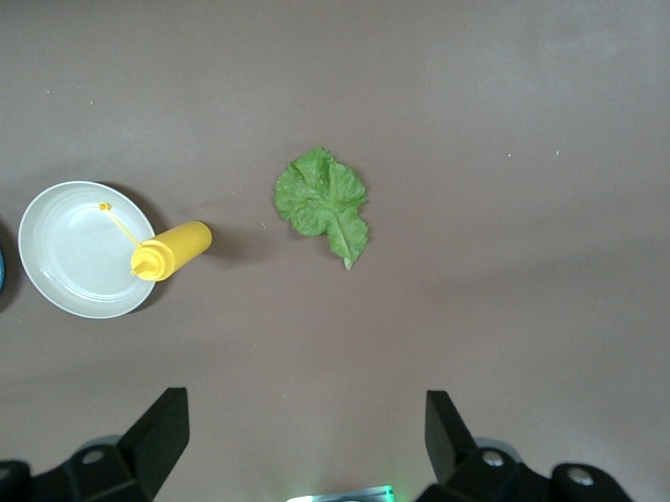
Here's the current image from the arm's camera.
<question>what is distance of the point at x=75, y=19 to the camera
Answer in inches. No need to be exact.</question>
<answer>Somewhere near 20 in.</answer>
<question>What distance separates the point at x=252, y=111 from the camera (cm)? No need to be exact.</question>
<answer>It's 54 cm away.</answer>
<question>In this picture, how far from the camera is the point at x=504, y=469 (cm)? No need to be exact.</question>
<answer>The depth is 10 cm.</answer>
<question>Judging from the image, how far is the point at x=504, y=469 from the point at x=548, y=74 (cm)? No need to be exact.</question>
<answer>The distance is about 56 cm.</answer>
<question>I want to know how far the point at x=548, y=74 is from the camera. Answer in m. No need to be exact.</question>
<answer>Around 0.53 m.</answer>
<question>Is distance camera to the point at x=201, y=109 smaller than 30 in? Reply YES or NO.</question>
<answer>YES</answer>
